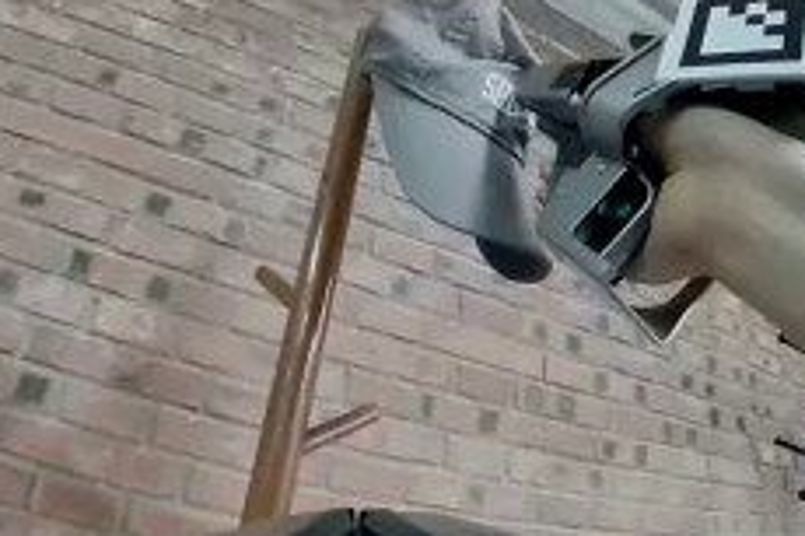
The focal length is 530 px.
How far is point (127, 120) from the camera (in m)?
0.76
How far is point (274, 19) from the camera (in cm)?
93.5
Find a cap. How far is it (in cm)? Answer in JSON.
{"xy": [442, 47], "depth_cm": 33.9}
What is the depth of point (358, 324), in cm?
79.6
